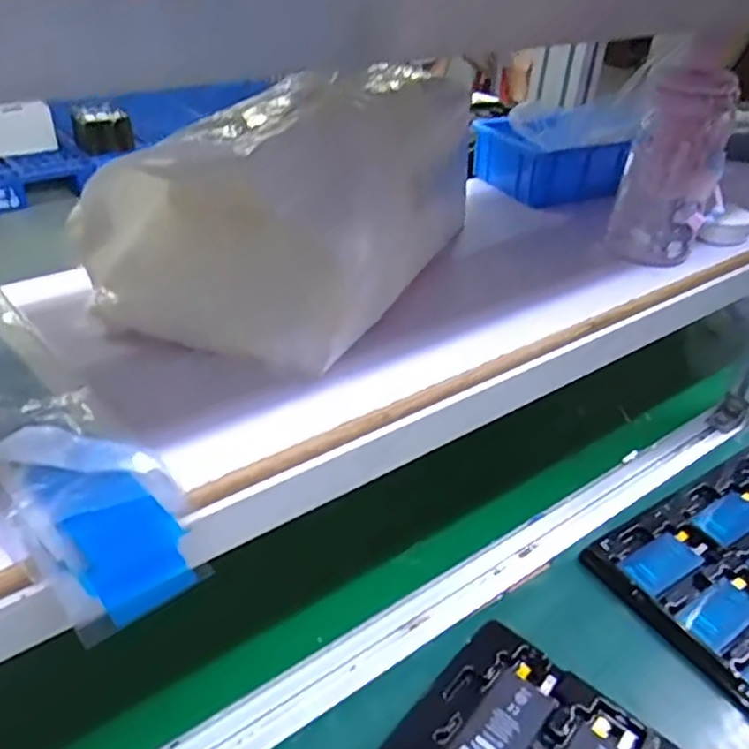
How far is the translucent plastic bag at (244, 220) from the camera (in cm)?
55.8
